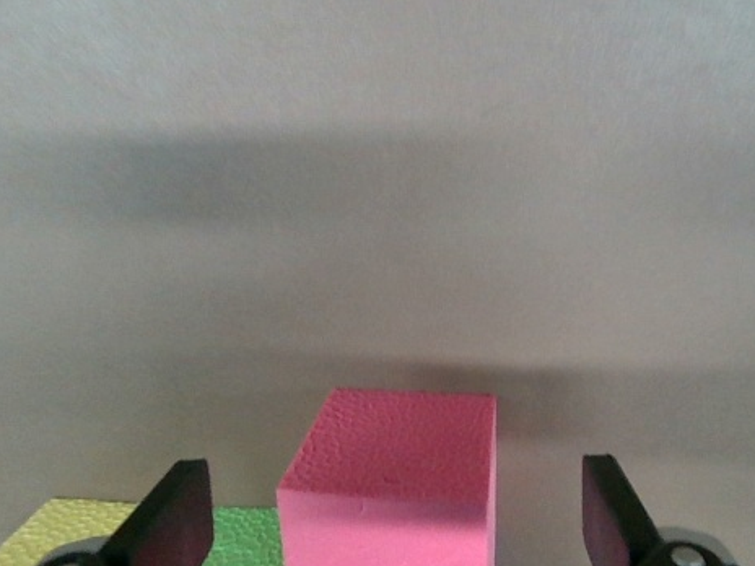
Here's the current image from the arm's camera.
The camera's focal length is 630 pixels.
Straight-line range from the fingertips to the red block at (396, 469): 1.8 centimetres.
